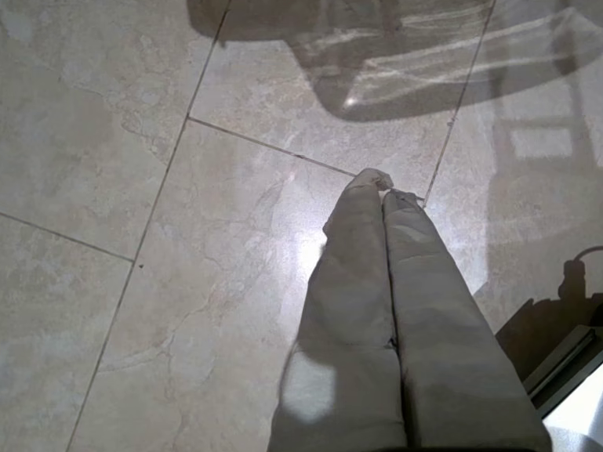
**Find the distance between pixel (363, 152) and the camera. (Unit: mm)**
661mm.

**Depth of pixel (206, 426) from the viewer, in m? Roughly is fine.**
0.66m.

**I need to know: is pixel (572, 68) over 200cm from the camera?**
No.

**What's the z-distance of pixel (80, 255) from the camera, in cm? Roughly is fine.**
68cm.

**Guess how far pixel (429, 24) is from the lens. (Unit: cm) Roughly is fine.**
66cm.

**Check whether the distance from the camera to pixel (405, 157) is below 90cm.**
Yes.

